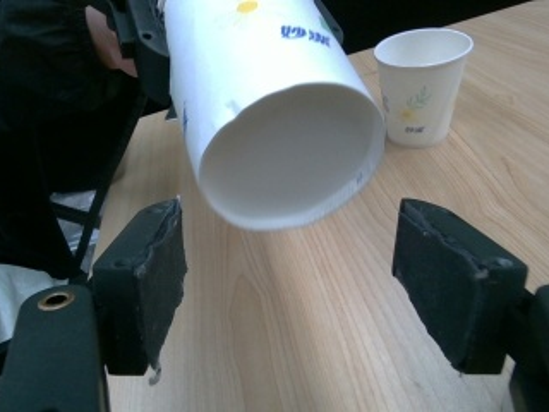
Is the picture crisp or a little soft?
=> A little soft
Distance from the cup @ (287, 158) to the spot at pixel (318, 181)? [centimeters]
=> I get 1.4cm.
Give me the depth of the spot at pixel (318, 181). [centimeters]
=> Its depth is about 11.2cm.
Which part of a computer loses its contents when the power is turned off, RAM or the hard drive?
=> RAM
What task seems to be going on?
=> Probably handling or stacking paper cups
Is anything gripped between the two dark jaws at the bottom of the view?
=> No, nothing
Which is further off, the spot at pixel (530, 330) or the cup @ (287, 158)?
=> It's the cup @ (287, 158).
